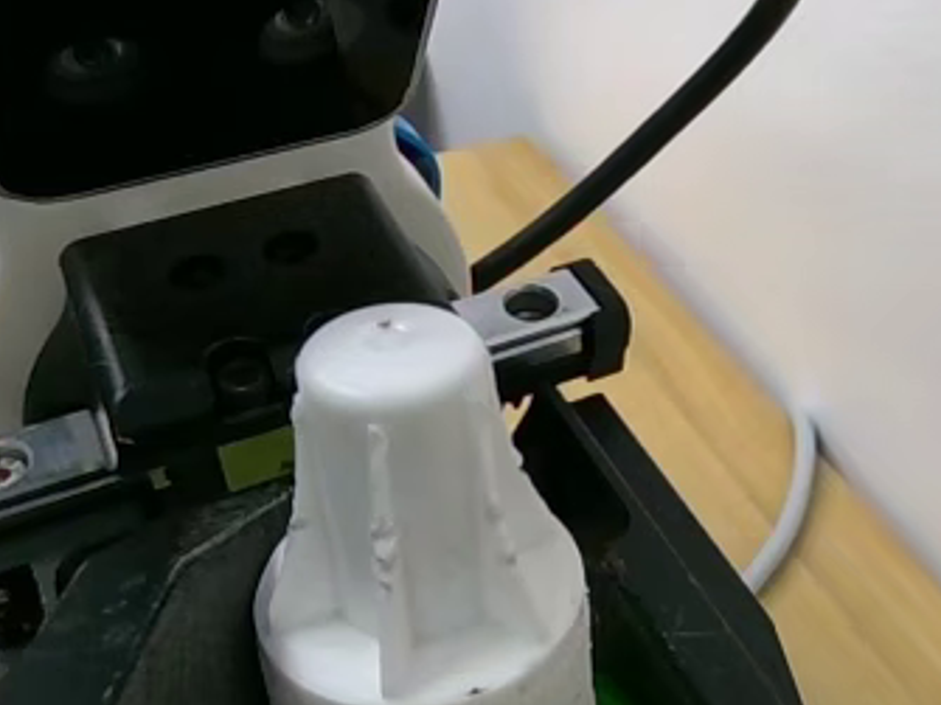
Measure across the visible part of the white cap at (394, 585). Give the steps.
True span ≈ 2.6 cm
Edge pixels: (260, 593), (583, 575)
Span in the image = √((583 − 260)² + (593 − 575)²) = 324 px
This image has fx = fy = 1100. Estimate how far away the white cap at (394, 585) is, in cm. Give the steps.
Depth = focal length × true span / span in the image = 1100 × 2.6 / 324 = 8.8 cm
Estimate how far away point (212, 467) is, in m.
0.116
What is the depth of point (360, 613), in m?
0.086
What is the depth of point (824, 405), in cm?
40.9
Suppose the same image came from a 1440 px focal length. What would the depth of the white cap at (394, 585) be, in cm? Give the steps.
Depth = focal length × true span / span in the image = 1440 × 2.6 / 324 = 11.6 cm
